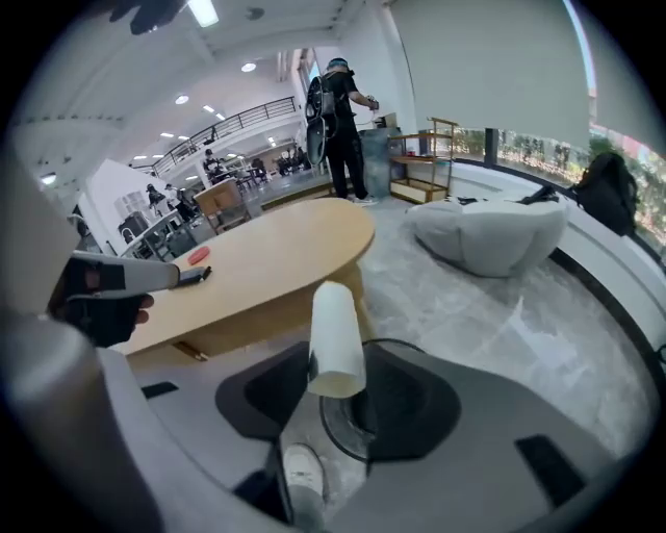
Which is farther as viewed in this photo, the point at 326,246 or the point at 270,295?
the point at 326,246

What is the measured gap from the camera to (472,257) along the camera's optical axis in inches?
21.35

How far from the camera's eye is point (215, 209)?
1.945 meters

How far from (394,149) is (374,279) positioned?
1610mm

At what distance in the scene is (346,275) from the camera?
24.8 centimetres

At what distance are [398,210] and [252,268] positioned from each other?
1.417m

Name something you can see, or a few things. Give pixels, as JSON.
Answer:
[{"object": "grey beanbag", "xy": [488, 234]}, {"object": "cup", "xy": [335, 339]}]

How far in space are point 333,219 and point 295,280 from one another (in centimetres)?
20.6

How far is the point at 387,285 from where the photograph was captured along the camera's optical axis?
0.750 m

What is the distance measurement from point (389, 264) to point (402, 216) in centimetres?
66.6

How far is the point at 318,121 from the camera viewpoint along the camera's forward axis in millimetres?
1134

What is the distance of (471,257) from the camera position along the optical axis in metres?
0.547

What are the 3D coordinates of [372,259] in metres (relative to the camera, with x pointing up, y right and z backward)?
(0.045, 0.212, -0.933)

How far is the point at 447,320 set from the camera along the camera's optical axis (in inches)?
20.85

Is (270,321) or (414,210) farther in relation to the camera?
(414,210)

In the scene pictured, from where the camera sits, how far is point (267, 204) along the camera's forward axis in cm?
220.9

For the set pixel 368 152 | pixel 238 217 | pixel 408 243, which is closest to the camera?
pixel 408 243

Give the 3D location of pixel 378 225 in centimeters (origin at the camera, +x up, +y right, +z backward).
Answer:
(34.5, 34.1, -124.7)
